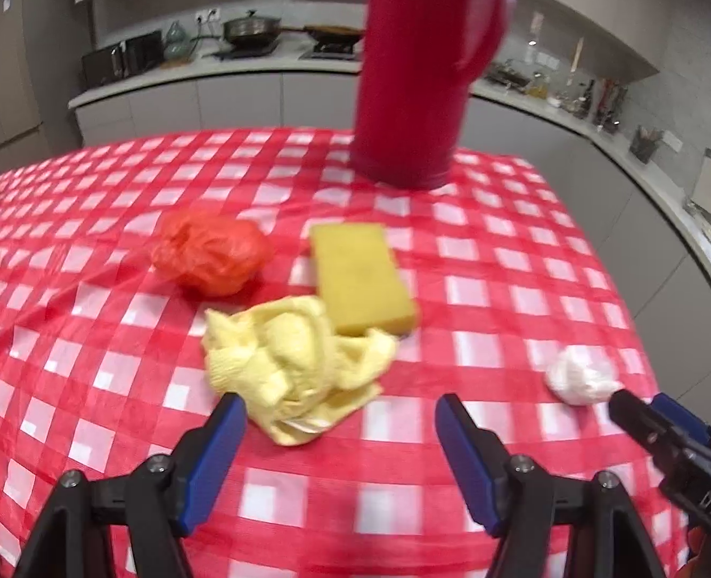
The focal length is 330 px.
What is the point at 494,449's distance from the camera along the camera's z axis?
8.1 cm

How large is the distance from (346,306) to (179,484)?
15.2 centimetres

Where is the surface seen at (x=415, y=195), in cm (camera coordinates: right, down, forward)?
(6.6, -10.3, 34.5)

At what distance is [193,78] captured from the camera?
3.936ft

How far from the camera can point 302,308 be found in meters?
0.17

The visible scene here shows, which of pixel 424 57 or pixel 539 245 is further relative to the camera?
pixel 539 245

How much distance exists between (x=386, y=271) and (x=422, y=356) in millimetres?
64

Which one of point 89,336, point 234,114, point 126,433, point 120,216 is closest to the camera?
point 126,433

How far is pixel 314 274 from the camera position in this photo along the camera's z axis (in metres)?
0.25

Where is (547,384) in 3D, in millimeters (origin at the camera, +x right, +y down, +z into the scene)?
(144, 68, 205)

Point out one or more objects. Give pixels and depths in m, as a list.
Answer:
- yellow cloth (288, 366): 0.150 m
- orange bag (213, 256): 0.188 m
- sponge (359, 277): 0.223 m

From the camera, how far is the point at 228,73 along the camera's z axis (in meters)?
1.22

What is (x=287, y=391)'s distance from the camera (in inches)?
5.78

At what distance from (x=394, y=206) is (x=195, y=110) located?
1.53 m

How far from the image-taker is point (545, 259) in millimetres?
305

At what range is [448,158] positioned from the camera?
0.35 metres

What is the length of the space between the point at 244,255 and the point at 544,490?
194 millimetres

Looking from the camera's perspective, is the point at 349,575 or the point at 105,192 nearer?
the point at 349,575
